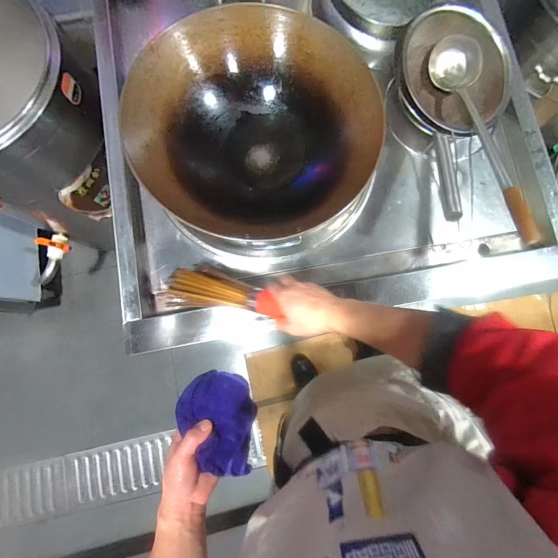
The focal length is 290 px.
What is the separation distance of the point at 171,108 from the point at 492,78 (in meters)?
0.740

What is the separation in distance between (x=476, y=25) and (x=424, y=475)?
907mm

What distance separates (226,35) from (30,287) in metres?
1.330

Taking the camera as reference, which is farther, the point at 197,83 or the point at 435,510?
the point at 197,83

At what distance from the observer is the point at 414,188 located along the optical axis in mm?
690

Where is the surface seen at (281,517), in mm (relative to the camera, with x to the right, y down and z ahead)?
(4, 223, 264)

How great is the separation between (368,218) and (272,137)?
308 millimetres

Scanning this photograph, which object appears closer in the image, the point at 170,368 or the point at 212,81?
the point at 212,81

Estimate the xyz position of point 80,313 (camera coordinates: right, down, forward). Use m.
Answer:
(-0.932, 0.165, 1.449)

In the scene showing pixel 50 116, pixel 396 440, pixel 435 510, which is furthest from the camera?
pixel 50 116

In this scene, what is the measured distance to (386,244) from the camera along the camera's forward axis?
2.231 ft

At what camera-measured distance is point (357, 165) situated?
1.976ft

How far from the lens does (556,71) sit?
0.833 meters

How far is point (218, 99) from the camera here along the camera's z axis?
0.680m

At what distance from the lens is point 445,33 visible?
2.120 ft

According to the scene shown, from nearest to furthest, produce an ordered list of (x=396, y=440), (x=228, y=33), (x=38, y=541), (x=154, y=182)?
1. (x=396, y=440)
2. (x=154, y=182)
3. (x=228, y=33)
4. (x=38, y=541)

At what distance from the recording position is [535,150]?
0.648 meters

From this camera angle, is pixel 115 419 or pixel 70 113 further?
pixel 115 419

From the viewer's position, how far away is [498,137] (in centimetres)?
70.8

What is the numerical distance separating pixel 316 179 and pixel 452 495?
23.58 inches

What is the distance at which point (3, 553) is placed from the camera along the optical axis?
132.1cm

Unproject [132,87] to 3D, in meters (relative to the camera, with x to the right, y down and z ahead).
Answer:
(-0.271, -0.361, 0.578)

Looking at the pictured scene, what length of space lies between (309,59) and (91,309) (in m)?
1.404
